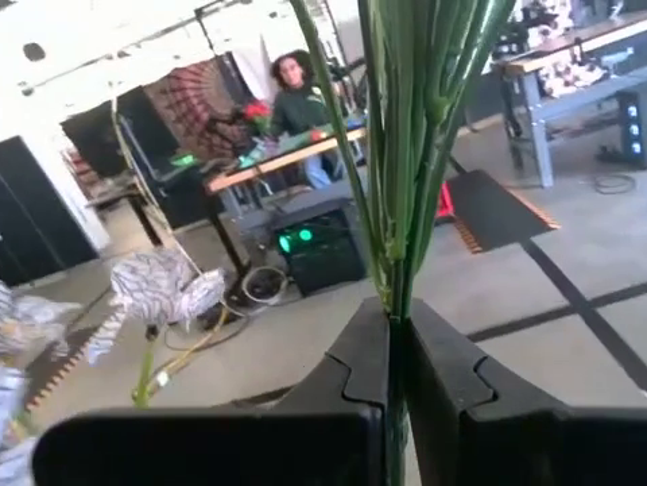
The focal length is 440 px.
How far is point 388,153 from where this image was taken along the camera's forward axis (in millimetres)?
93

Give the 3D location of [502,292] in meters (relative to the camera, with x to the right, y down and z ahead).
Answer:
(0.876, 0.241, 2.066)

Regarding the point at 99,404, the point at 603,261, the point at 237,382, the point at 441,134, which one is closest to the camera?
the point at 441,134

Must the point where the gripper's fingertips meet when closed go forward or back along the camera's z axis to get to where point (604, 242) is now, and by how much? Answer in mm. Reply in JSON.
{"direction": "forward", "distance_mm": 1996}

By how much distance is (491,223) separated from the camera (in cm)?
275.4

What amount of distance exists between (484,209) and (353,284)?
107.4cm

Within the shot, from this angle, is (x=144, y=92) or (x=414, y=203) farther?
(x=144, y=92)

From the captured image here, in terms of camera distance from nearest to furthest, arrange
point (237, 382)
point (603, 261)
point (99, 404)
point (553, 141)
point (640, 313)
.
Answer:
point (640, 313), point (603, 261), point (237, 382), point (99, 404), point (553, 141)

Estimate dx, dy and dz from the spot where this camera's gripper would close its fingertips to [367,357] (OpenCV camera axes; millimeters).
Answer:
(-11, -1, -35)

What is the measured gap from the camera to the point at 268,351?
245.6cm

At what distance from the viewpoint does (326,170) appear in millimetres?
2959

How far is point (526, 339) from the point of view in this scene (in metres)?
1.72

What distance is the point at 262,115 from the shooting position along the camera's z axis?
3.03m

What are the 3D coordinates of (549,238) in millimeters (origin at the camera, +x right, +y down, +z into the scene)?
(1264, -26, 2339)

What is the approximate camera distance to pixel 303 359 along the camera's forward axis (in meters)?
2.25

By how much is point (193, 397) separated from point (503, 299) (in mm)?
1673

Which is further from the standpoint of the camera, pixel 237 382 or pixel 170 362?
pixel 170 362

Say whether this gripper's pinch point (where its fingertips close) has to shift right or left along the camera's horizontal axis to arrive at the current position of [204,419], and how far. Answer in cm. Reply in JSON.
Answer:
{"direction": "left", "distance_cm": 2.8}

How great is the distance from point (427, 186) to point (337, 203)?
8.607ft

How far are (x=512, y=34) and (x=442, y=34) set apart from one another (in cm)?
348.5

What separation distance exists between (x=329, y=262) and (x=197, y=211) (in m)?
0.99

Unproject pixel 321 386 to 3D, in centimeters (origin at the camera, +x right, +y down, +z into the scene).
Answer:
(0.0, 2.1, 6.4)

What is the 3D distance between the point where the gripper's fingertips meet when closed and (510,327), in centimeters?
191.9

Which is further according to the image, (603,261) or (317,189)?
(317,189)

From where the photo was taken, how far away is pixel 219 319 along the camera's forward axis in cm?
306.3

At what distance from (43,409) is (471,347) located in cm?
348.0

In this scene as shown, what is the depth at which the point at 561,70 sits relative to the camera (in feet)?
9.04
